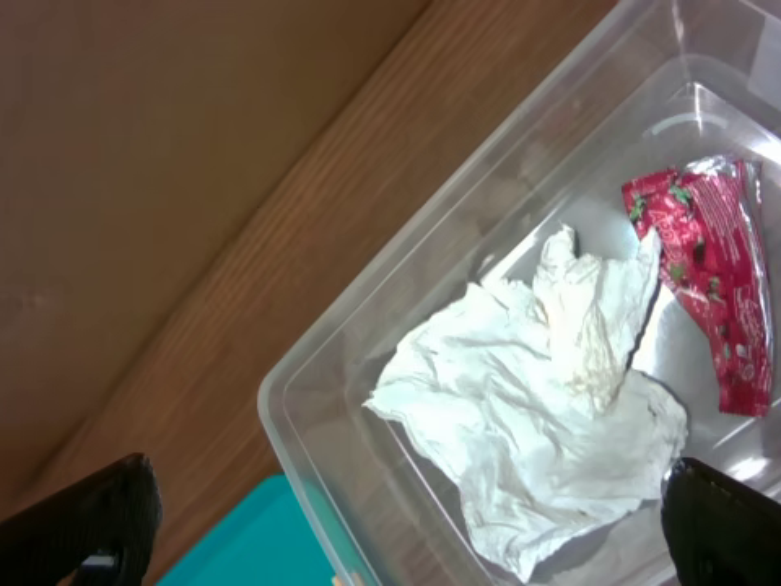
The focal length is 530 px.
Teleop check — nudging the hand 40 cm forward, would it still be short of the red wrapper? no
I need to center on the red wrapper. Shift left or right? right
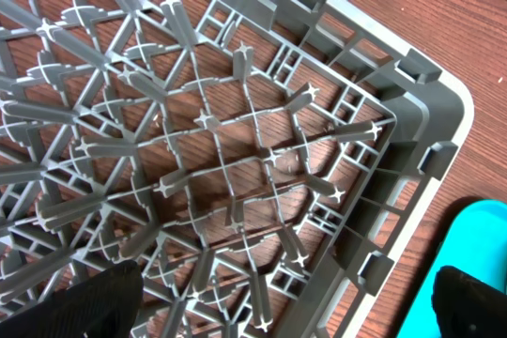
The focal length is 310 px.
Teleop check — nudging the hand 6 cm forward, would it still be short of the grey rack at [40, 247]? yes
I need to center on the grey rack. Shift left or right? left
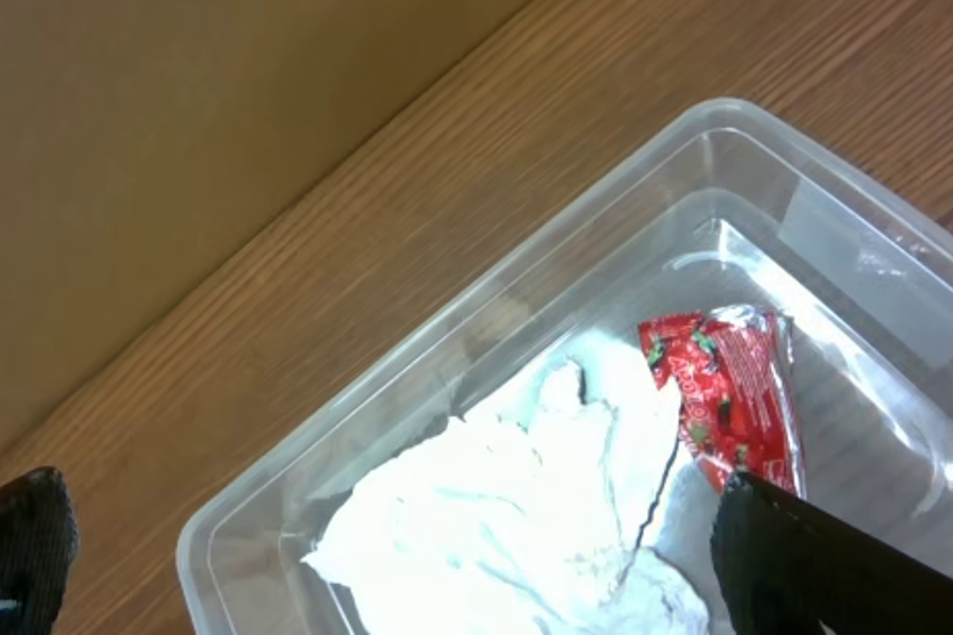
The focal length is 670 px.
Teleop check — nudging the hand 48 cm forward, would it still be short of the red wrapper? no
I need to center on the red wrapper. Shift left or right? right
